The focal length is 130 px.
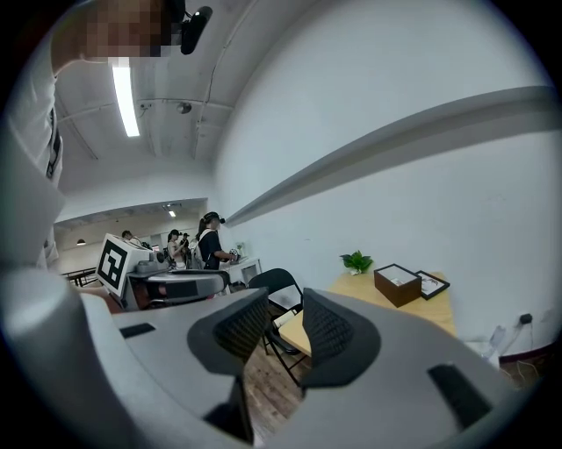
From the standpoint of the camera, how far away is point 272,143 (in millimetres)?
1044

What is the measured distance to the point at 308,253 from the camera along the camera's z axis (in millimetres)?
1147

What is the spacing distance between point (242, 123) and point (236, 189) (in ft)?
2.990

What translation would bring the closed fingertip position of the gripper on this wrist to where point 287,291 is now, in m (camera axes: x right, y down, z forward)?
(0.048, 0.764, 1.409)

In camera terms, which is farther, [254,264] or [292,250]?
[254,264]

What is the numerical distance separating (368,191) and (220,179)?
8.262 ft

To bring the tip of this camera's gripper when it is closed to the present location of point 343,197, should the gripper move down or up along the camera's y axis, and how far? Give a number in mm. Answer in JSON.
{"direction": "up", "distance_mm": 232}

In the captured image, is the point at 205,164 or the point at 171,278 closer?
the point at 171,278

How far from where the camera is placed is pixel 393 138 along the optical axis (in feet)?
1.677

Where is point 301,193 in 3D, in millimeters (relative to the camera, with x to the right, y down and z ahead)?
(148, -267, 1099)

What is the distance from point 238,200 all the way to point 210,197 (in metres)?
1.563

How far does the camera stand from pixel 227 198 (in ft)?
7.063

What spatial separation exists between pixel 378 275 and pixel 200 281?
0.707m

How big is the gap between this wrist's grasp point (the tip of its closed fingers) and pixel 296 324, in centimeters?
54.6

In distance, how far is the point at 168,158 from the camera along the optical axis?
228.8cm

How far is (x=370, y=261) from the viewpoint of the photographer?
72.3cm

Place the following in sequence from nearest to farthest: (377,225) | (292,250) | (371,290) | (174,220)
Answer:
(371,290) → (377,225) → (292,250) → (174,220)

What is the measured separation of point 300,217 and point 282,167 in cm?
45.0

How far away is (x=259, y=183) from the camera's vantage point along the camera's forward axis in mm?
1296

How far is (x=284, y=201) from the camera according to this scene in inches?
50.85

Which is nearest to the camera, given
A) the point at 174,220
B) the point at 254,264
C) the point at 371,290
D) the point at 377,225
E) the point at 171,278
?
the point at 171,278

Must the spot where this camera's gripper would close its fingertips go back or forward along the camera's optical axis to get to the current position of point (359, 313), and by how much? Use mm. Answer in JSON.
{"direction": "back", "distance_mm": 43}

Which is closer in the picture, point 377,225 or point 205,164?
point 377,225

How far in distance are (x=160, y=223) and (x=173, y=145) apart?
10.427ft

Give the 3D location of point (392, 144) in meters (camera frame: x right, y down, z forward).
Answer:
(0.581, -0.435, 0.530)

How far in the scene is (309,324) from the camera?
9.6 cm

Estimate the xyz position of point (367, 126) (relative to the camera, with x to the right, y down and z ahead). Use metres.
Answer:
(0.398, -0.470, 0.485)
